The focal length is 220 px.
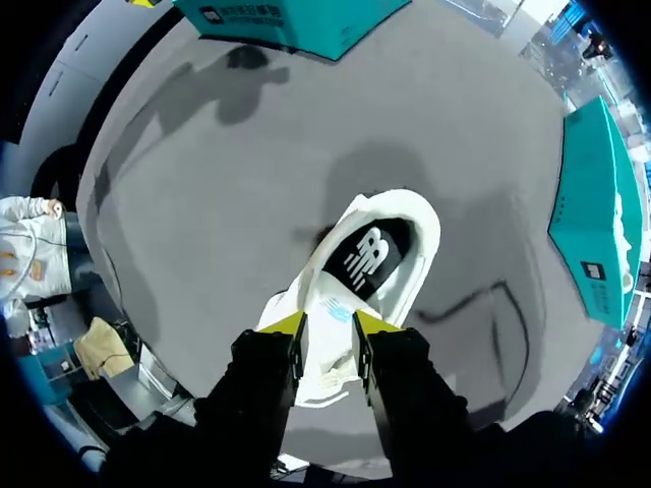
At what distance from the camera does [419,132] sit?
0.227m

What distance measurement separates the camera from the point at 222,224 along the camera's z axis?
0.823 feet

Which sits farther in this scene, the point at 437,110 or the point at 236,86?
the point at 236,86

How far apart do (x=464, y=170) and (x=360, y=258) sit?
175 millimetres

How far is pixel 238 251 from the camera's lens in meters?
0.249

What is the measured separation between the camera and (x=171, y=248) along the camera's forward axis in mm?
260

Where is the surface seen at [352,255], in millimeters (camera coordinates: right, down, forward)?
(20, 19, 190)

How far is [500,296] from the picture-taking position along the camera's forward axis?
21.8 centimetres

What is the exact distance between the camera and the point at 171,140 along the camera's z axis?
26.1cm

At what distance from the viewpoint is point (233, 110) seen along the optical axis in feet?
0.817

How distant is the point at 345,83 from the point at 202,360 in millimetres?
459

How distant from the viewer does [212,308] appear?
254 mm

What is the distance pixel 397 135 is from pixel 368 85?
82 millimetres

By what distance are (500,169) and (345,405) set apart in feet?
1.298

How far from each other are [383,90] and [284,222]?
212 mm

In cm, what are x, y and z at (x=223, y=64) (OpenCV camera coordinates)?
(-18.5, -29.5, 25.2)

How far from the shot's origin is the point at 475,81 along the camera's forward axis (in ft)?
0.702

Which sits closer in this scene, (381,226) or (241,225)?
(381,226)

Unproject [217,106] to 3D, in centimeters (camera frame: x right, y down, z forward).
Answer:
(-17.1, -19.4, 25.2)

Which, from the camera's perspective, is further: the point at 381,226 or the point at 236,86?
the point at 236,86

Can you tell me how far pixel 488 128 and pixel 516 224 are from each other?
139 millimetres
